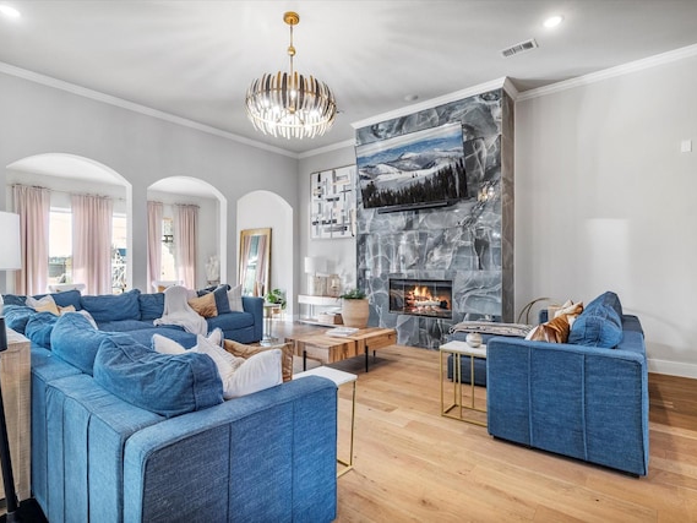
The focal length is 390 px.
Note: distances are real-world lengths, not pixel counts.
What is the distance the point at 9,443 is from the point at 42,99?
13.8ft

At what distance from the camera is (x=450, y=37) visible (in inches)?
148

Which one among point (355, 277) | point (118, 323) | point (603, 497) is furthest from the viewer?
point (355, 277)

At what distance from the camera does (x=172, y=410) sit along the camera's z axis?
53.5 inches

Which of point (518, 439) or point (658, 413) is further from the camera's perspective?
point (658, 413)

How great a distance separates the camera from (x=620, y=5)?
3262mm

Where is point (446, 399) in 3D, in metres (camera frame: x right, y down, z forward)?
(0.86, 1.21, 3.44)

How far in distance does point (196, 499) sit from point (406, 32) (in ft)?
12.8

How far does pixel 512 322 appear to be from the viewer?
16.3 feet

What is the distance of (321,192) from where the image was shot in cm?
725

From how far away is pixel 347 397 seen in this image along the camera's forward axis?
3.51 m

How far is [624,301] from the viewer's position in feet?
14.3

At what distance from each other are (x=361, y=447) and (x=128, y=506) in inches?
65.7

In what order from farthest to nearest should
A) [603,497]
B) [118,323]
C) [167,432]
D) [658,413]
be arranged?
[118,323], [658,413], [603,497], [167,432]

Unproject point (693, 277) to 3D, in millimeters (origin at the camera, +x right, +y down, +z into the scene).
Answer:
(3506, 161, 3971)

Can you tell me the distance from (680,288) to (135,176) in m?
6.55

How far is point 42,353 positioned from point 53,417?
0.68 metres

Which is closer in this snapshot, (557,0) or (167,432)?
(167,432)

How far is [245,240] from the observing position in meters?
9.29

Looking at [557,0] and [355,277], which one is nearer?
[557,0]

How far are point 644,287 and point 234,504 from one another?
4631 mm

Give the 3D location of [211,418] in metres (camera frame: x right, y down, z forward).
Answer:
(-0.47, 0.54, 1.34)

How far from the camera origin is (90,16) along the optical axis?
337 cm
